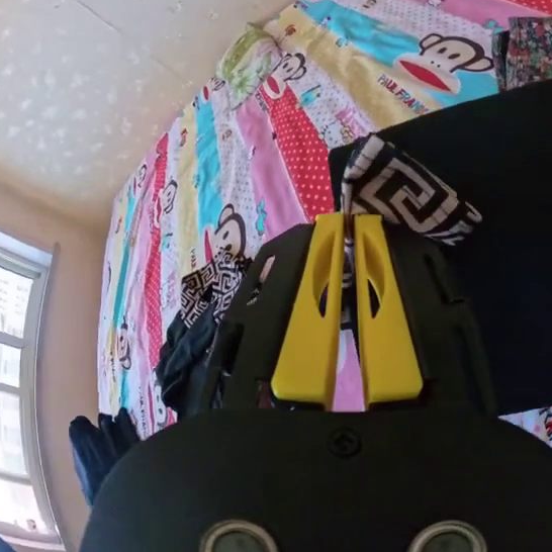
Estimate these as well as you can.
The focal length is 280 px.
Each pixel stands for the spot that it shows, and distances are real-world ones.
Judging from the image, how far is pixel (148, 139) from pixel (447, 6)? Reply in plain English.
The straight-line distance between pixel (148, 139) and pixel (447, 6) is 1.412 m.
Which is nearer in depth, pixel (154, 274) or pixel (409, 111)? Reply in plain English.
Comparing pixel (154, 274) with pixel (409, 111), the nearer to the camera is pixel (409, 111).
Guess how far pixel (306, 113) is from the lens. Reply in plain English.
In camera coordinates, pixel (306, 113) has a depth of 0.552 m.
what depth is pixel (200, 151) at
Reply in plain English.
The distance from the camera to pixel (200, 151) is 0.903 m.
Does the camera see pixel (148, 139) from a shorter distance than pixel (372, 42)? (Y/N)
N
